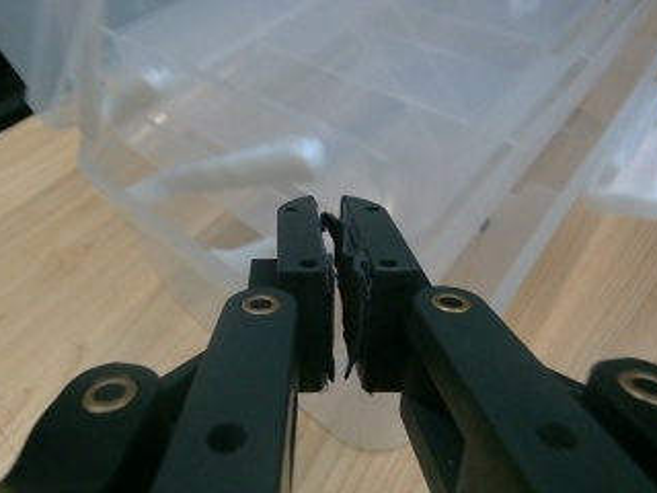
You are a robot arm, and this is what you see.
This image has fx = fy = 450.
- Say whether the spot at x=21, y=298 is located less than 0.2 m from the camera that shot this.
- No.
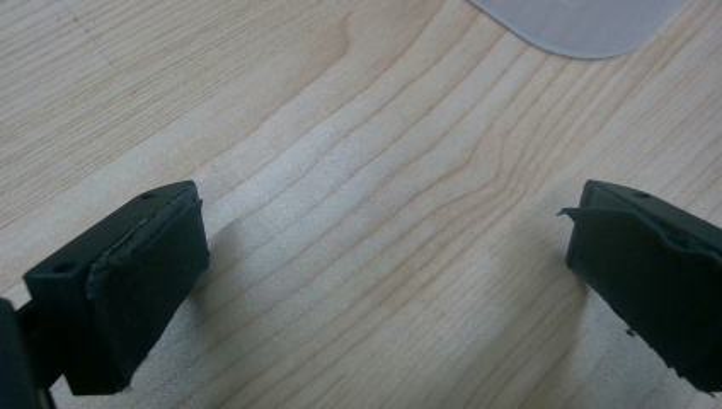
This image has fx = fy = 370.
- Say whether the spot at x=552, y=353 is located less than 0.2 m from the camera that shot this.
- Yes.
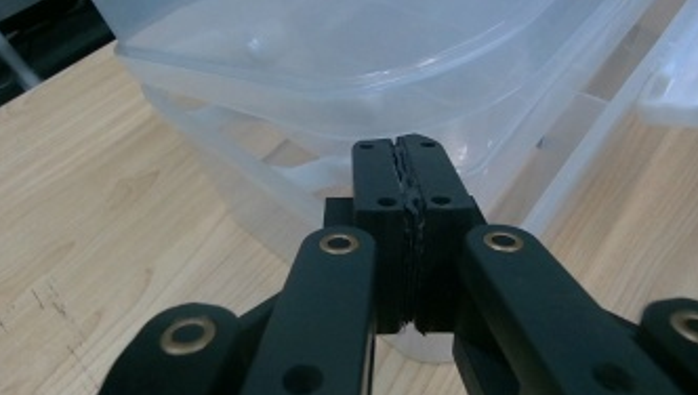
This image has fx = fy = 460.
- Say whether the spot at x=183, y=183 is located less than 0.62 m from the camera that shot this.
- Yes.
